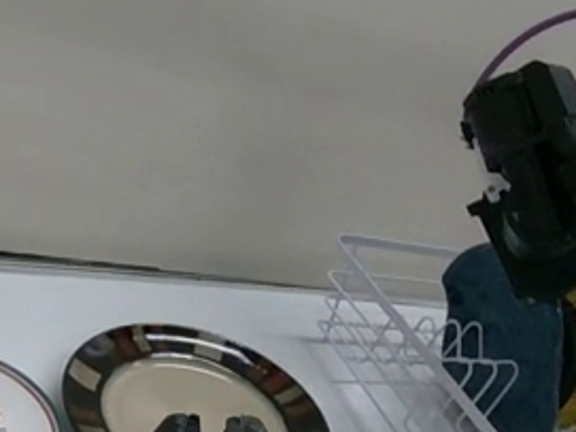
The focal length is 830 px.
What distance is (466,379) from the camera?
799mm

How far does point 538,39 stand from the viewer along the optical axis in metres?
0.973

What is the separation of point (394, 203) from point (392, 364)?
8.41 inches

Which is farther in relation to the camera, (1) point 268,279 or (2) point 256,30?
(1) point 268,279

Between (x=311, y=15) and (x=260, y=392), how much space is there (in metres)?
0.364

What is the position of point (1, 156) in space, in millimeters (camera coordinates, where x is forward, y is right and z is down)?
(756, -261, -53)

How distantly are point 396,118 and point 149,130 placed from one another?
0.281m

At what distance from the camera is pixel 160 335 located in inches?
28.26

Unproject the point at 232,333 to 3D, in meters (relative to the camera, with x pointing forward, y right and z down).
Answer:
(0.807, -0.054, 0.115)

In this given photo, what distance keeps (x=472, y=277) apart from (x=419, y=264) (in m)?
0.255

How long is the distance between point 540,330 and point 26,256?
49.1cm

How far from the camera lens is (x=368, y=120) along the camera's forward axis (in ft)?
3.027

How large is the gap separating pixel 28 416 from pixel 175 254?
0.332m

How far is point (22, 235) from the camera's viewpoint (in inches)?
31.61

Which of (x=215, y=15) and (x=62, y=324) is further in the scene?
(x=215, y=15)

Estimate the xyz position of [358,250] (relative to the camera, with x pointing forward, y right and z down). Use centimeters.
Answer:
(101.0, 8.3, 4.3)

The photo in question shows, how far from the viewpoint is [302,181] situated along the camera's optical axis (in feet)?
3.029

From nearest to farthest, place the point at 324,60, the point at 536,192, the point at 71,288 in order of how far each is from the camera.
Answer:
the point at 536,192, the point at 71,288, the point at 324,60

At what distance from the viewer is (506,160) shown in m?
0.580

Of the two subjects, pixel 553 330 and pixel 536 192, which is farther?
pixel 553 330

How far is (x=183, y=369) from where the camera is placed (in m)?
0.708

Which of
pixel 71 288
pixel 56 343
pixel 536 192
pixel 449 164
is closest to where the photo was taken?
pixel 536 192

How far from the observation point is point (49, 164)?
782mm
